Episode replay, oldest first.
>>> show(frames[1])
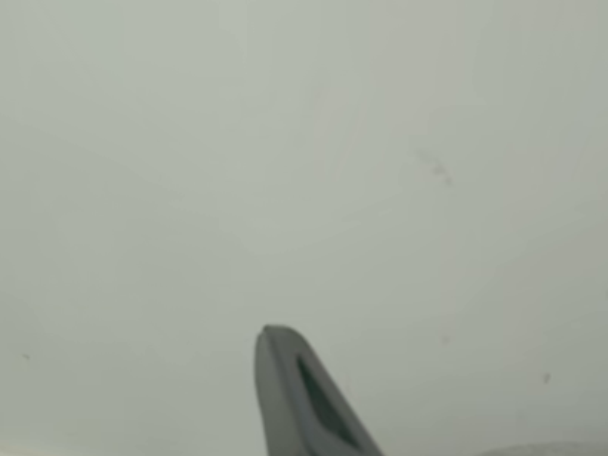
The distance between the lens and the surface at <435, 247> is 0.654 m.
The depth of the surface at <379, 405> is 0.705 m.
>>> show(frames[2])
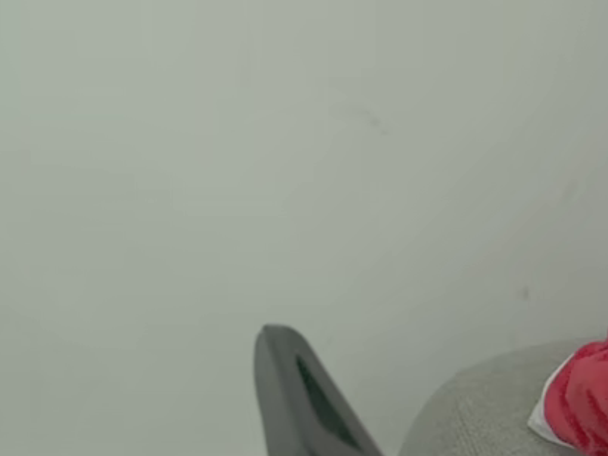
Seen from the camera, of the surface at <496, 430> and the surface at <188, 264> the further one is the surface at <188, 264>.
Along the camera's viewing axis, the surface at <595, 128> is 0.674 m out.
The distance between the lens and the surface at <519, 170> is 0.682 m.
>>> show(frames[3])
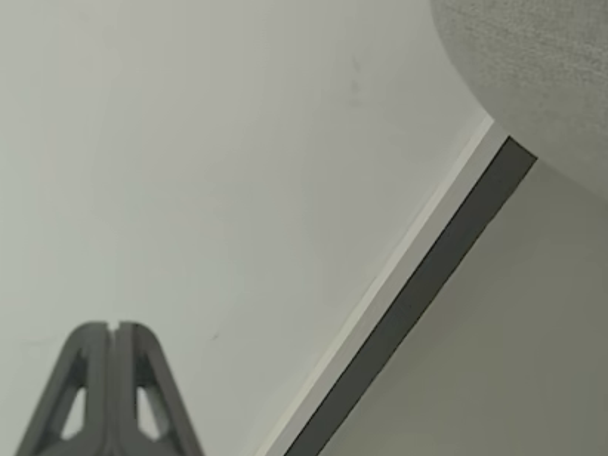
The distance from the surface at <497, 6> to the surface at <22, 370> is 0.550 m.
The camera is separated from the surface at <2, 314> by 0.657 m.
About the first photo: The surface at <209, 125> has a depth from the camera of 0.615 m.
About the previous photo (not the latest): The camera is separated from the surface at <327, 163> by 0.666 m.
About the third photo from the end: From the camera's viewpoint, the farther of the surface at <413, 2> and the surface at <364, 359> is the surface at <364, 359>.
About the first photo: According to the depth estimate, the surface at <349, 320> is 0.676 m from the camera.
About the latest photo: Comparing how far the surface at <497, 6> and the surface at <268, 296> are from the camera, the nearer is the surface at <497, 6>.
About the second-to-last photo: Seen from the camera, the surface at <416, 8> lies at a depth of 0.629 m.
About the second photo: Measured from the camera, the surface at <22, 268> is 0.674 m away.
